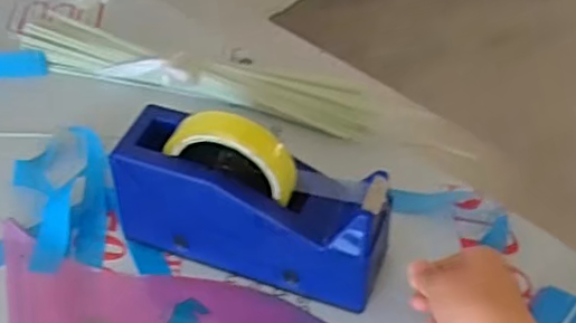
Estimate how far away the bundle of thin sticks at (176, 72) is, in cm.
68.9
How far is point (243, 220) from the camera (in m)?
0.474
